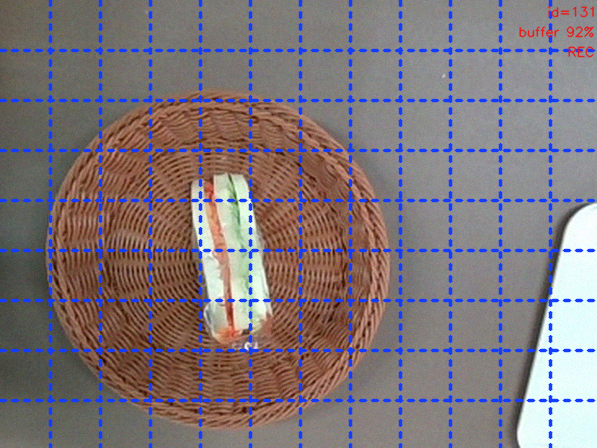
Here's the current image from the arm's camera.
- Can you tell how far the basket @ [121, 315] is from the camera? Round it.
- About 0.60m.
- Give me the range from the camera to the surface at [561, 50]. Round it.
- About 0.57m.
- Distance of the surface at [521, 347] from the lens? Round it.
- About 0.59m.
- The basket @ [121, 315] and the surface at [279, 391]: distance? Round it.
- About 0.16m.
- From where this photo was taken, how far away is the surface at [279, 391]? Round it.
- About 0.57m.
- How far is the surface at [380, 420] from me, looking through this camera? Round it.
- About 0.61m.
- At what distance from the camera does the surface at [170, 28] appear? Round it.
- About 0.58m.
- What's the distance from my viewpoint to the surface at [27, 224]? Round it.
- About 0.61m.
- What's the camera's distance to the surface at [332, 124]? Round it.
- About 0.58m.
